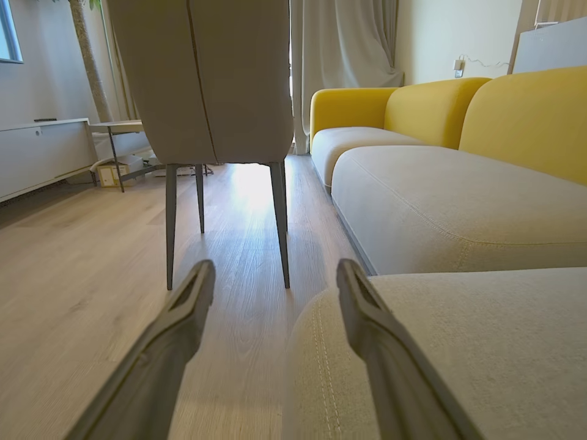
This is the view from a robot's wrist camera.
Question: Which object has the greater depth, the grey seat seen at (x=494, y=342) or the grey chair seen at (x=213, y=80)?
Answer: The grey chair is the farther one.

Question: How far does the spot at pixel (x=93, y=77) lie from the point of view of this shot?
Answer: 226.6 centimeters from the camera.

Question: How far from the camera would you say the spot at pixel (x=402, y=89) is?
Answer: It's about 219.9 centimeters away.

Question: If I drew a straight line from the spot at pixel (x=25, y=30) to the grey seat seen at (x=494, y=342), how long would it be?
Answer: Straight line: 301.3 centimeters.

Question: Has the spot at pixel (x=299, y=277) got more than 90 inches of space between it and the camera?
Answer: no

